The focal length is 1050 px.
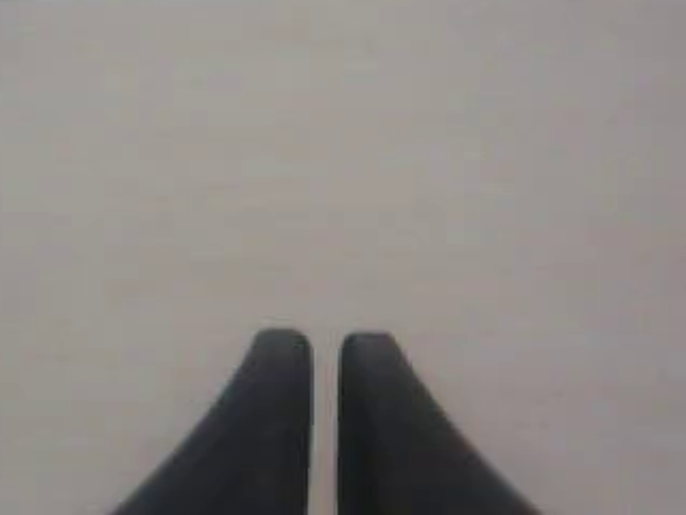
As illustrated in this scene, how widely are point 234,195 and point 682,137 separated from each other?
0.666 ft

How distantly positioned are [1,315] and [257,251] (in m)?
0.104

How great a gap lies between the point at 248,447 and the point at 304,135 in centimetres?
42.2

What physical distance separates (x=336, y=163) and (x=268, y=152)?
1.40 inches

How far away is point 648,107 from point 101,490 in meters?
0.304

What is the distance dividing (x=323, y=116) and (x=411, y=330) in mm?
164

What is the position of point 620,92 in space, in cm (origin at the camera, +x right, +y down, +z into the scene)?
(13.5, -8.0, 50.7)

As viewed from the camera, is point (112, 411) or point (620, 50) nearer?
point (112, 411)

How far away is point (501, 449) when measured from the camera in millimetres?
342

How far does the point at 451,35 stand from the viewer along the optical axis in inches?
22.61

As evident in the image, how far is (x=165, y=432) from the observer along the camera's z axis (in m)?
0.362

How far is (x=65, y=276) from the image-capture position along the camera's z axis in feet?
1.433

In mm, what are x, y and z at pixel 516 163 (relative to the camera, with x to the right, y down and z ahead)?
(77, -42, 469)

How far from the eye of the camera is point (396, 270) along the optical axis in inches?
16.47

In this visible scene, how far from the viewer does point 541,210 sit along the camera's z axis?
0.438m

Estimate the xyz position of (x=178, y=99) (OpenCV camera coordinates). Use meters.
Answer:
(-0.086, -0.083, 0.547)

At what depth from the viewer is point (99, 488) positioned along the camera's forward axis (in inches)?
13.67

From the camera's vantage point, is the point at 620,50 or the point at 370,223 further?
the point at 620,50

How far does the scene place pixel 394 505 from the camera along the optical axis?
80 mm

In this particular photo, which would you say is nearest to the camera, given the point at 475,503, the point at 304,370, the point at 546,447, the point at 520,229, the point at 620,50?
the point at 475,503

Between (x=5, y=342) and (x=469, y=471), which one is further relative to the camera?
(x=5, y=342)

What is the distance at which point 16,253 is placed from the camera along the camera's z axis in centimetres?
45.4

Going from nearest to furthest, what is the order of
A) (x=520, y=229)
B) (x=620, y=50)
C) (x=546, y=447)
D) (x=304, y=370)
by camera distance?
(x=304, y=370) → (x=546, y=447) → (x=520, y=229) → (x=620, y=50)
